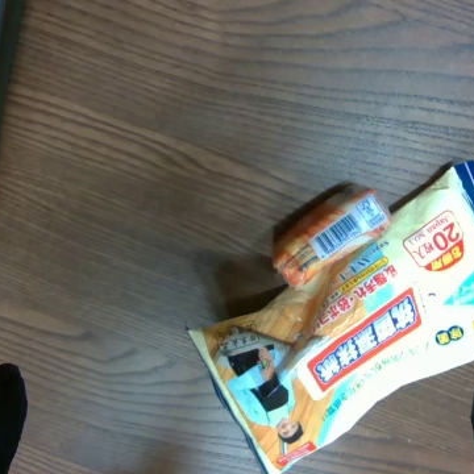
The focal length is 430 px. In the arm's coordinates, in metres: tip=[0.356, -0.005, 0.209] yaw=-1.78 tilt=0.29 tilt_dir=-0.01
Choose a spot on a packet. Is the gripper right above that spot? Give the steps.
Packet: at (414, 302)
Spot straight below the gripper: (257, 232)
Error right in the picture: about 0.105 m
Error up in the picture: about -0.040 m
Picture right, in the arm's axes = (cos(yaw), sin(yaw)) = (cos(-1.78), sin(-1.78)) = (-0.208, -0.978)
Picture up, in the arm's axes = (-sin(yaw), cos(yaw)) = (0.978, -0.208)
Move = error right * picture right + error up * picture up = 0.105 * (-0.208, -0.978) + (-0.040) * (0.978, -0.208) = (-0.061, -0.094) m
Target = tip + move = (0.356, -0.005) + (-0.061, -0.094) = (0.295, -0.099) m
Distance to move = sqrt((-0.061)^2 + (-0.094)^2) = 0.112 m
Lined up (within 0.02 m)? 0.112 >= 0.02, so no
